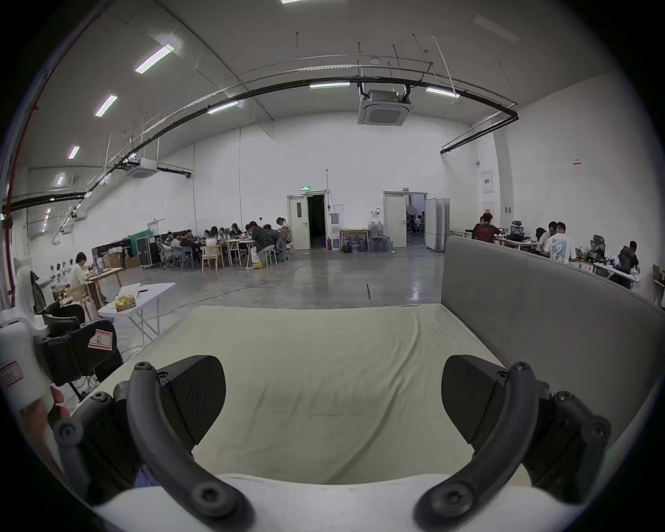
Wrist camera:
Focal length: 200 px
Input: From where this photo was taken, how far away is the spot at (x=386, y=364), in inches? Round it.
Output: ~31in
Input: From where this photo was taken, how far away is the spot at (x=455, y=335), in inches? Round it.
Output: ~36in
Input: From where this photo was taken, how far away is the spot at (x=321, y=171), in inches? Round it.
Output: ~263in
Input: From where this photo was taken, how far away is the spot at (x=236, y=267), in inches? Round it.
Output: ~201in
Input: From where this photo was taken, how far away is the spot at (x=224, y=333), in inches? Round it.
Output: ~41in
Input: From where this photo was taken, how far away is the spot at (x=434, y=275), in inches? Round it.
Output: ~149in
